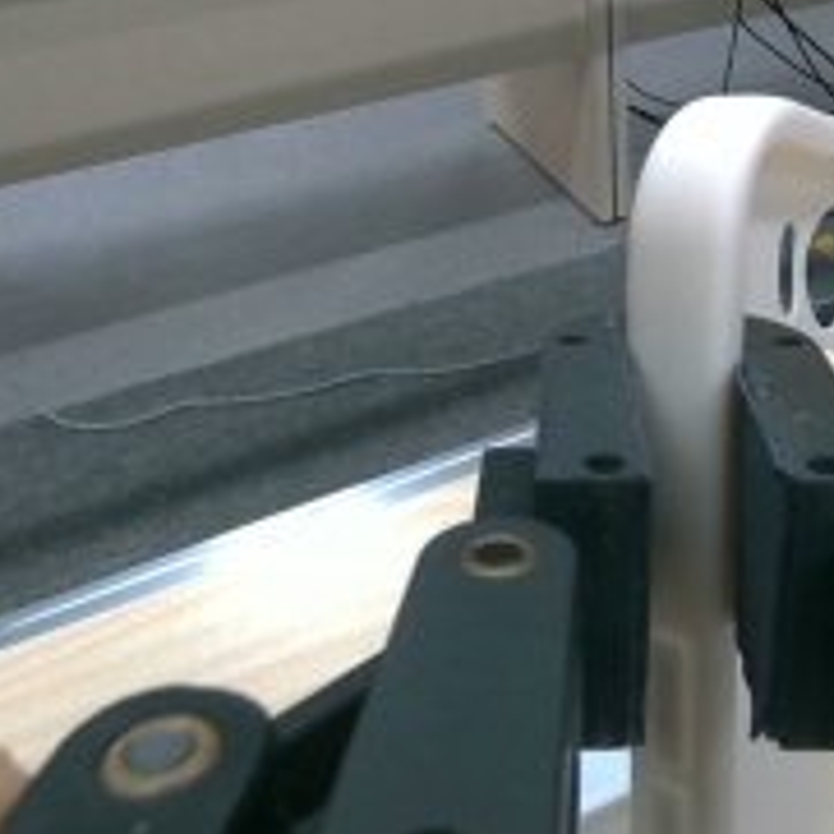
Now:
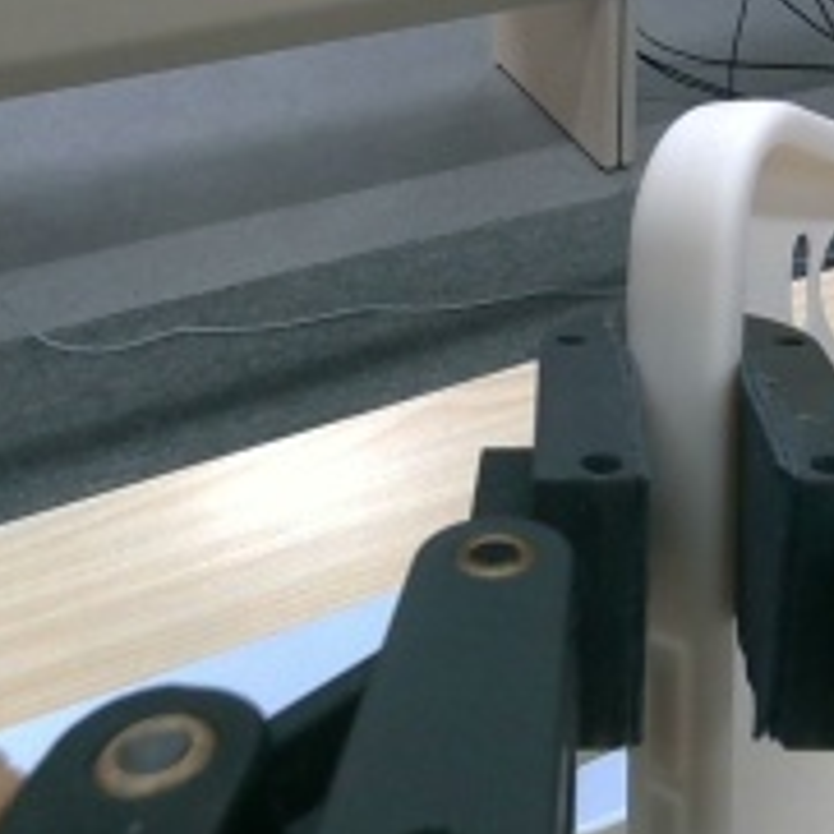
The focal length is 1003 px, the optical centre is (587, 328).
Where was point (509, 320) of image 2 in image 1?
[511, 379]
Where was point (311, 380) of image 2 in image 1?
[318, 447]
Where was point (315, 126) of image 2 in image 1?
[315, 192]
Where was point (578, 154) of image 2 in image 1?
[574, 209]
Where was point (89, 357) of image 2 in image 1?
[99, 433]
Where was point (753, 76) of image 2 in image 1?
hidden
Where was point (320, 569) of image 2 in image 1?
[324, 677]
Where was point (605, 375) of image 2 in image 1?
on the gripper
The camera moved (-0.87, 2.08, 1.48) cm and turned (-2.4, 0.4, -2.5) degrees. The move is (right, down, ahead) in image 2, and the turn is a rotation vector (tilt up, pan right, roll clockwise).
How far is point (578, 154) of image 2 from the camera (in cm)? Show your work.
In image 1: (574, 209)
Lens distortion: small
Without the rotation = (574, 209) rotated by (2.4, -0.4, 2.5) degrees = (573, 166)
Parallax in y = 166 - 154 = 12 px
Pixels from centre = 166 - 328 = -162 px
Depth = (focal length · move down - pixels from centre · move ahead) / parallax = (1003 · 2.08 - (-162) · 1.48) / 12 = (2086.24 - (-239.76)) / 12 = 2326 / 12 = 193.8 cm
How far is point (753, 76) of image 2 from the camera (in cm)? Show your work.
In image 1: hidden, so can't triangulate
Depth by eye ≈ 203.9 cm
